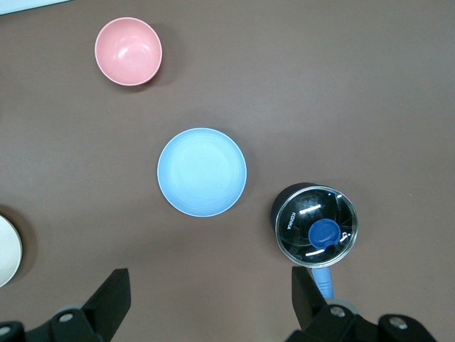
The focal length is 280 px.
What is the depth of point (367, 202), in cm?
64.8
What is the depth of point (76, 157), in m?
0.630
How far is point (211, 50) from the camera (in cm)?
61.2
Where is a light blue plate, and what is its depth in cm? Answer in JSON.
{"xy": [202, 172], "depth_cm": 63.1}
